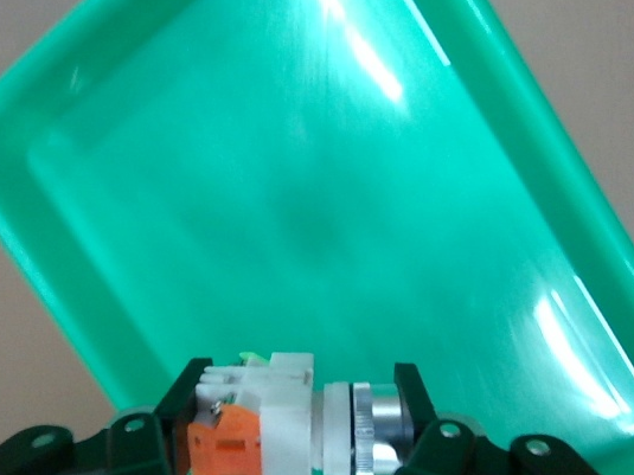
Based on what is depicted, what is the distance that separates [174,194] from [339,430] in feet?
0.518

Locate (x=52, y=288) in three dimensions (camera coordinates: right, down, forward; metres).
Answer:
(-0.137, 0.026, 0.241)

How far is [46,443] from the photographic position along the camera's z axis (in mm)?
105

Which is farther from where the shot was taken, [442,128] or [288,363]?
[442,128]

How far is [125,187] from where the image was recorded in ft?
0.810

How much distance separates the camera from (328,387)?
0.139 meters

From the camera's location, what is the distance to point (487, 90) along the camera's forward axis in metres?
0.189

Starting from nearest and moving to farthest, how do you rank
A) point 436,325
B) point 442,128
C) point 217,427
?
point 217,427, point 442,128, point 436,325

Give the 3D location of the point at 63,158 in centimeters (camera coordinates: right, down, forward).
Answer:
(-13.7, -4.3, 25.1)

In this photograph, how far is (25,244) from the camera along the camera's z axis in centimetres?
24.0

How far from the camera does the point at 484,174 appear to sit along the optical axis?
8.17 inches

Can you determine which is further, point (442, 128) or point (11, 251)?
point (11, 251)

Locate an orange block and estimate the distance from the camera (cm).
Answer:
[229,456], 12.9 cm

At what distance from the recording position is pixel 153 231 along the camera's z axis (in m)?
0.249

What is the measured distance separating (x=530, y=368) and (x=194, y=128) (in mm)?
205

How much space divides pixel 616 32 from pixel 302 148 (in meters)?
0.144

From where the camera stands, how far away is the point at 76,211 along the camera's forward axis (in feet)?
0.839

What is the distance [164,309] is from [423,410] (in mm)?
174
